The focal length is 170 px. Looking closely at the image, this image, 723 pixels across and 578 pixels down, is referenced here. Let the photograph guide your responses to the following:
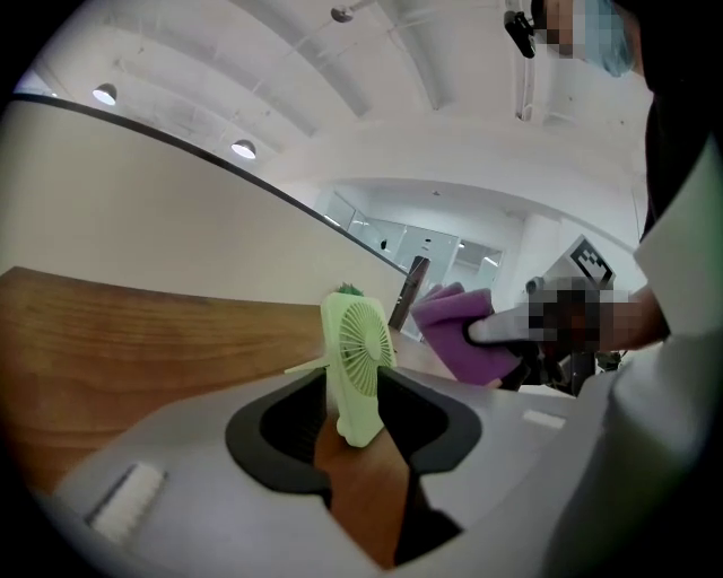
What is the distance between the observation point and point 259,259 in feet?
1.160

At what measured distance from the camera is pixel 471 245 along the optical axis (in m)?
3.170

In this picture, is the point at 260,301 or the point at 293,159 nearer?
the point at 260,301

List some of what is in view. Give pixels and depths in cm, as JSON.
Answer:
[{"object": "cloth", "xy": [458, 333], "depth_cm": 13.7}, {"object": "fan", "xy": [355, 361], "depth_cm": 17.2}]

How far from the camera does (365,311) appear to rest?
230 millimetres

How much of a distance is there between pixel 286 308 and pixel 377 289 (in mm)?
552

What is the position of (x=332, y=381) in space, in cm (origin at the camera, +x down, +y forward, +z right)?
(9.0, 14.9, -2.4)

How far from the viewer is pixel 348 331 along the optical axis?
183mm

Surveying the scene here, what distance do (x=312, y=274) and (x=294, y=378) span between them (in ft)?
1.423

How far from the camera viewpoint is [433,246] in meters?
3.511

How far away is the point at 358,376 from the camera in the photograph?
0.167 meters

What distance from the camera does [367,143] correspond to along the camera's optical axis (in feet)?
7.538

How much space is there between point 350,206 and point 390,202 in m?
1.006

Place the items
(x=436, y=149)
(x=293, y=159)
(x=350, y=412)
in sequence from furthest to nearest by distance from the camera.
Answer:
(x=293, y=159)
(x=436, y=149)
(x=350, y=412)

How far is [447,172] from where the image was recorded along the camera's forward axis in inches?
62.46

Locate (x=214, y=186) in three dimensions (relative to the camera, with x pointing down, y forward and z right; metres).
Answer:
(-0.180, 0.226, -0.259)

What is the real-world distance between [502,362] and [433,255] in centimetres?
376.4

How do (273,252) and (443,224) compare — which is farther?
(443,224)
